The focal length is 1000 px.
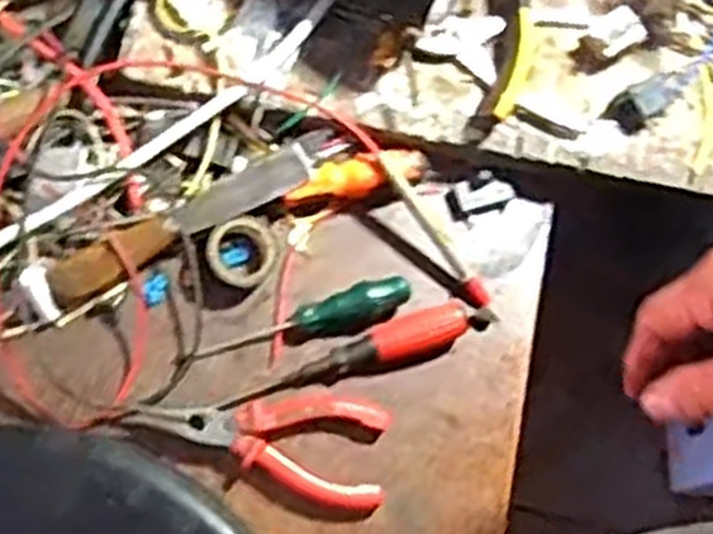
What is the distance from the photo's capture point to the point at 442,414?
59.6 centimetres

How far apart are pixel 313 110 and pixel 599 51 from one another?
0.177 metres

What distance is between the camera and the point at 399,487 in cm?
58.3

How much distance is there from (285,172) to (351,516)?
7.85 inches

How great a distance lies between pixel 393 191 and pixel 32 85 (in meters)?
0.235

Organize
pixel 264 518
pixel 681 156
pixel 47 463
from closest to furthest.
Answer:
pixel 47 463
pixel 264 518
pixel 681 156

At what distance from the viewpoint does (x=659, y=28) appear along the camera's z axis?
64.3cm

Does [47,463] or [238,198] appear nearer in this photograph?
[47,463]

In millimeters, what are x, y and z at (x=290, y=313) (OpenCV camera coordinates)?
(-40, 27, 599)

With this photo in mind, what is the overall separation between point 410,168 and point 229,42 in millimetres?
136

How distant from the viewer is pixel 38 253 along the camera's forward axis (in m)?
0.571

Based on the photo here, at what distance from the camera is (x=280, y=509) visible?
572 millimetres

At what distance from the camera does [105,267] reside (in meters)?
0.565

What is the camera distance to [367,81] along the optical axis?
61.4 cm

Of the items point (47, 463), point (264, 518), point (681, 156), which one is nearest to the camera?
point (47, 463)

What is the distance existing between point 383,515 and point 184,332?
153 millimetres

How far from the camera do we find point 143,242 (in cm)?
57.8

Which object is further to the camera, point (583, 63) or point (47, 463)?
point (583, 63)

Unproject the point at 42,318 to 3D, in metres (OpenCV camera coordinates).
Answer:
(-0.181, 0.030, 0.566)

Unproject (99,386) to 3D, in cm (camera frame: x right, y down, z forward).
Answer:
(-14.9, 7.0, 57.3)

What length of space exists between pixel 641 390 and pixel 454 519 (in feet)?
0.474

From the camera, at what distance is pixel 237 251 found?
602 millimetres
